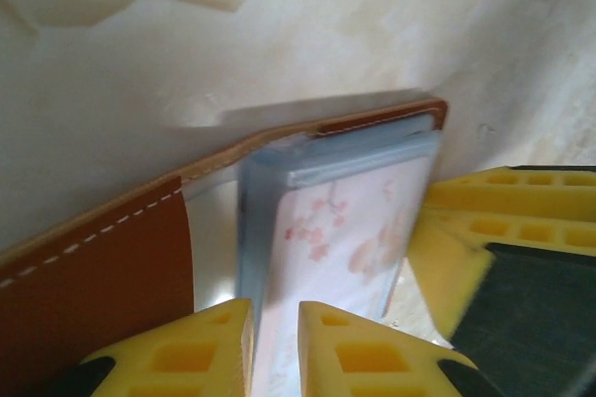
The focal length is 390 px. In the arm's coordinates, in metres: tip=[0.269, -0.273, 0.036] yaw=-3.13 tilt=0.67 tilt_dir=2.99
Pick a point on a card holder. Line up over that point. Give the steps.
Card holder: at (82, 273)
Where the gripper would land: (262, 303)
Error right in the image ≈ -0.035 m
Error up in the image ≈ 0.027 m
Image right, in the arm's axes = (cos(yaw), sin(yaw)) = (cos(-3.13), sin(-3.13)) = (-1.000, -0.012)
Image up, in the arm's axes = (-sin(yaw), cos(yaw)) = (0.012, -1.000)
Move = error right × image right + error up × image up = -0.035 × (-1.000, -0.012) + 0.027 × (0.012, -1.000) = (0.035, -0.027) m
New position = tip + move = (0.269, -0.273) + (0.035, -0.027) = (0.304, -0.300) m
Length of the move = √(0.035² + (-0.027)²) = 0.044 m
Lined up before moving (within 0.02 m)? 0.044 ≥ 0.02, so no
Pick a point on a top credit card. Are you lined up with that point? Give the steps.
Top credit card: at (349, 223)
Where the gripper would land: (262, 303)
Error right in the image ≈ 0.027 m
Error up in the image ≈ 0.015 m
Image right, in the arm's axes = (cos(yaw), sin(yaw)) = (cos(-3.13), sin(-3.13)) = (-1.000, -0.012)
Image up, in the arm's axes = (-sin(yaw), cos(yaw)) = (0.012, -1.000)
Move = error right × image right + error up × image up = 0.027 × (-1.000, -0.012) + 0.015 × (0.012, -1.000) = (-0.027, -0.015) m
New position = tip + move = (0.269, -0.273) + (-0.027, -0.015) = (0.242, -0.288) m
Length of the move = √((-0.027)² + (-0.015)²) = 0.031 m
Lined up (within 0.02 m)? 0.031 ≥ 0.02, so no
